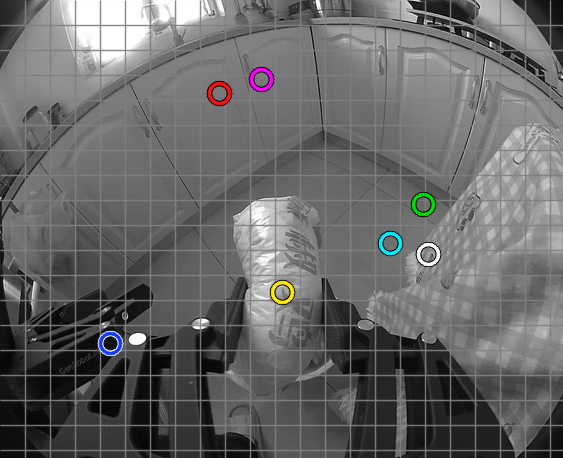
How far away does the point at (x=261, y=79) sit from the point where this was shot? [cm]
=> 79.6
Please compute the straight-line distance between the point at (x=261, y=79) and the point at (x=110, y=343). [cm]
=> 102.2
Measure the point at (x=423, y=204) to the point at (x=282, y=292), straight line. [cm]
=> 106.7
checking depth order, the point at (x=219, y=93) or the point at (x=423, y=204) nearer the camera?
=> point at (x=219, y=93)
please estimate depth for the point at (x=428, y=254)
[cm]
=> 33.2
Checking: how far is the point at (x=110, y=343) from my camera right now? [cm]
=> 6.8
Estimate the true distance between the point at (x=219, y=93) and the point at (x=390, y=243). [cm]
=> 92.9
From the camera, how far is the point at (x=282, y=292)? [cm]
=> 9.3
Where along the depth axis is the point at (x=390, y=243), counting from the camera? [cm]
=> 81.4
